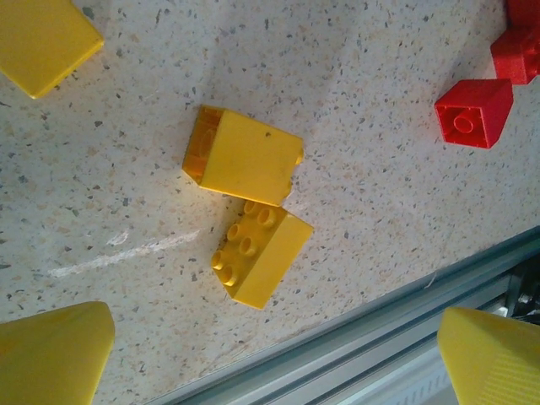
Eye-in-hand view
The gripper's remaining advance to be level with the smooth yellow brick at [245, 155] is 5.7 cm.
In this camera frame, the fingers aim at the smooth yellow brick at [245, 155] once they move up.
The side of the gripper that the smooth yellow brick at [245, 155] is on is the left.
